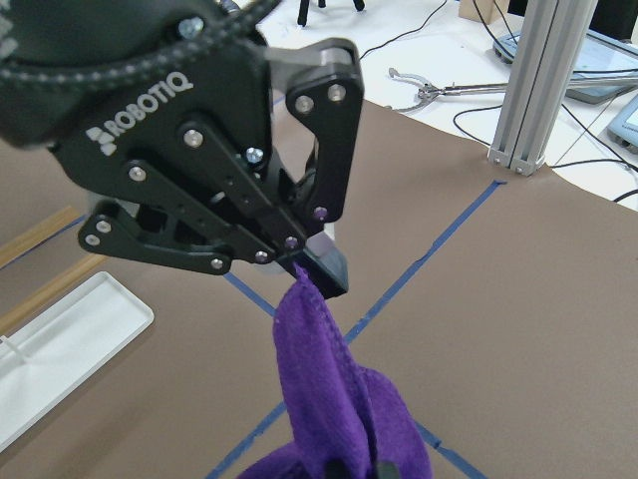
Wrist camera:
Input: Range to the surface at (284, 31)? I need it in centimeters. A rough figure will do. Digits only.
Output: 123
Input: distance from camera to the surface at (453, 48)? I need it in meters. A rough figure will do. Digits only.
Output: 1.11
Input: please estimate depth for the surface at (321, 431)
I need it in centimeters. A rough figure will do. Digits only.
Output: 16
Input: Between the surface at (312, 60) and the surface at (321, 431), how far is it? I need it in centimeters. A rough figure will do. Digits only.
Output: 12
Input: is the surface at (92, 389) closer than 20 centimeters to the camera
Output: no
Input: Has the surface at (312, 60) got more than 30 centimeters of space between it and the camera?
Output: no
